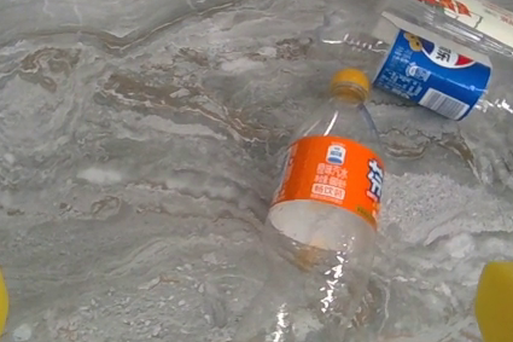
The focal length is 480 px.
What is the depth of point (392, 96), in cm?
42.3
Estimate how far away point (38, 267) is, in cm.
31.5
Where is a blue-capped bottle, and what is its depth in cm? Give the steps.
Position in the image: (505, 110)
Opposite edges: (444, 116), (468, 58)
Span in the image = √((468 − 444)² + (116 − 58)²) = 63 px
Physical span ≈ 4.9 cm
Depth = focal length × physical span ÷ span in the image = 480 × 4.9 ÷ 63 = 37.3 cm
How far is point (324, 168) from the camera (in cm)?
29.7
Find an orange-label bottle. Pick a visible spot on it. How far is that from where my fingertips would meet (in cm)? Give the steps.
Where the fingertips would meet: at (239, 289), depth ≈ 9.3 cm
Orange-label bottle: at (336, 171), depth ≈ 29.5 cm
Forward = object depth − fingertip depth = 29.5 − 9.3 = 20.2 cm
Right of the fingertips ≈ 6.3 cm
Down from the fingertips ≈ 0.3 cm
Straight-line distance = √(forward² + right² + down²) = √(20.2² + 6.3² + 0.3²) = 21.2 cm
